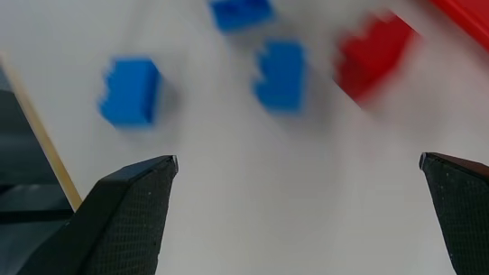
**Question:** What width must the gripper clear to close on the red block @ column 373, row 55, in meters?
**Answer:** 0.023 meters

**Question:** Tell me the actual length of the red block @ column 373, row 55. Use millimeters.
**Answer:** 44 millimeters

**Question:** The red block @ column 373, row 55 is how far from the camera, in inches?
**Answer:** 6.5 inches

